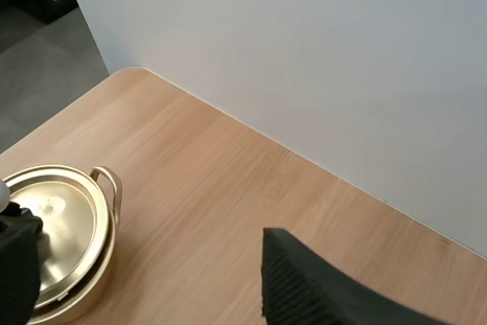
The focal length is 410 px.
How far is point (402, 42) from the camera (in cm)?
33.6
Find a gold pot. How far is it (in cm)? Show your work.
Location: (77, 239)
Opposite edges: (60, 166), (84, 311)
Size in pixels = sqrt((84 - 60)^2 + (311 - 166)^2) = 147 px
Real size: about 16.7 cm
Depth = focal length * real size / size in pixels = 410 * 16.7 / 147 = 46.6 cm
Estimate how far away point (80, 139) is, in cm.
63.3
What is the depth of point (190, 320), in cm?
42.7
